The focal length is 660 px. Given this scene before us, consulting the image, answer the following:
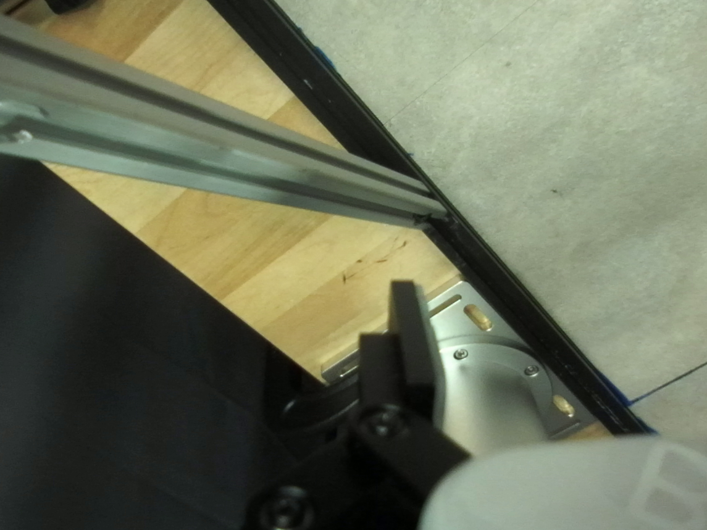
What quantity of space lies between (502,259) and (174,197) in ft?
0.686

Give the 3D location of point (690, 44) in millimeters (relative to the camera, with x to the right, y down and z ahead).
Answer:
(176, -115, 357)

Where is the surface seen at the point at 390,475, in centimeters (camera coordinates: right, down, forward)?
(0.5, 3.1, 9.8)

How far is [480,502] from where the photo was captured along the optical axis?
0.075 meters

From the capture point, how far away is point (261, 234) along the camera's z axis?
1.337ft

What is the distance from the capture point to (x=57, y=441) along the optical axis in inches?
16.47

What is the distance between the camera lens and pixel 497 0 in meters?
0.336

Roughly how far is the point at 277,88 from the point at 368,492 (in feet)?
0.947

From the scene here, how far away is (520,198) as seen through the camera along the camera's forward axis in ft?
1.326

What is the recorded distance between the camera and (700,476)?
7.7cm

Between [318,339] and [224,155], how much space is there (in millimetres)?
291

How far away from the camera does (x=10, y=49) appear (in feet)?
0.442

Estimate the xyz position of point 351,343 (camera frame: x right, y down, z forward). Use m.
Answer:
(-0.002, 0.056, 0.466)

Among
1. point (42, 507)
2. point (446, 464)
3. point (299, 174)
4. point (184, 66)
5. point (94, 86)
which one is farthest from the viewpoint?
point (42, 507)

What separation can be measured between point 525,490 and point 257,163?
0.145 metres

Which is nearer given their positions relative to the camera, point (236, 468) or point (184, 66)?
point (184, 66)

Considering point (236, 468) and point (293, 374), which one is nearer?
point (293, 374)

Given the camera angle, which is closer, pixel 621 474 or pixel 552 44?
pixel 621 474

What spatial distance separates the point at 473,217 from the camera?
1.344ft

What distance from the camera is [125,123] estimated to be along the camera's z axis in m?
0.150

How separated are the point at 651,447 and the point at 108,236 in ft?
1.351

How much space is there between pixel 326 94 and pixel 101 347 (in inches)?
9.83

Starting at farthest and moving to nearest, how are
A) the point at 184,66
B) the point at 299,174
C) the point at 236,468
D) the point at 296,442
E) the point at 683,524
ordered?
the point at 236,468
the point at 296,442
the point at 184,66
the point at 299,174
the point at 683,524
